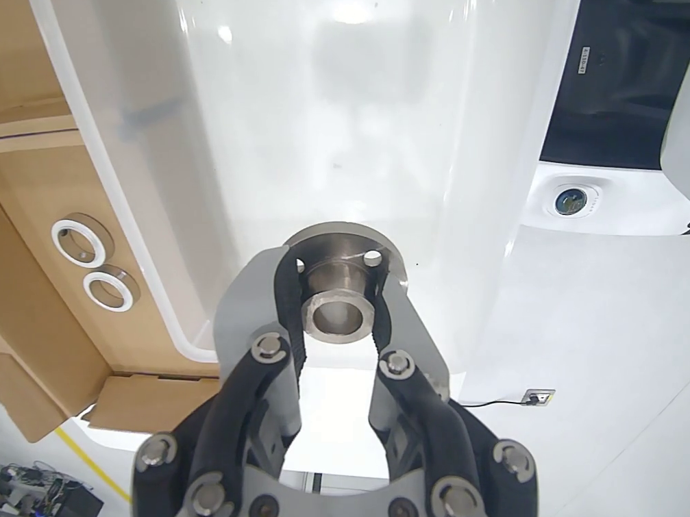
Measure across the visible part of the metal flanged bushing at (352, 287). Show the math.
Physical span ≈ 4.9 cm
Edges: (338, 222), (363, 338)
Span in pixels = √((363 − 338)² + (338 − 222)²) = 119 px
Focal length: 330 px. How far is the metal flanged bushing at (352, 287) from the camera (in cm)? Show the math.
Depth = focal length × physical span / span in pixels = 330 × 4.9 / 119 = 13.6 cm
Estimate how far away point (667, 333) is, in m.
1.19
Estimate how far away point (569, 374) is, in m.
1.35
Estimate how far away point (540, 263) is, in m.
1.04
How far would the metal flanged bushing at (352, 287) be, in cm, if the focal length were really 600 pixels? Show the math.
Depth = focal length × physical span / span in pixels = 600 × 4.9 / 119 = 24.7 cm
